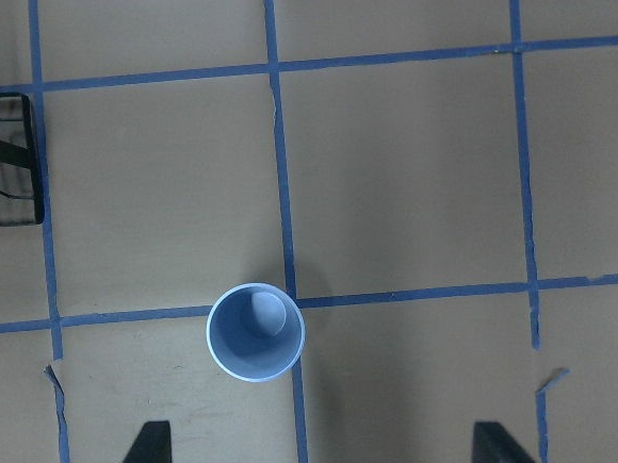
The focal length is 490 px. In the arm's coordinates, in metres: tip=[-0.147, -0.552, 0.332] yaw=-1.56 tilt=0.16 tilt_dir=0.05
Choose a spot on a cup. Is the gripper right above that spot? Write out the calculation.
Cup: pixel (254, 326)
Spot straight below the gripper: (300, 339)
Gap right in the picture ≈ -0.045 m
Gap up in the picture ≈ 0.003 m
Picture right, in the arm's axes = (cos(yaw), sin(yaw)) = (cos(-1.56), sin(-1.56)) = (0.011, -1.000)
Picture up, in the arm's axes = (-sin(yaw), cos(yaw)) = (1.000, 0.011)
Move = gap right × picture right + gap up × picture up = -0.045 × (0.011, -1.000) + 0.003 × (1.000, 0.011) = (0.003, 0.045) m
Goal = tip + move = (-0.147, -0.552) + (0.003, 0.045) = (-0.144, -0.507) m
Distance to move = √(0.003² + 0.045²) = 0.045 m
Lined up (within 0.02 m)? 0.045 ≥ 0.02, so no
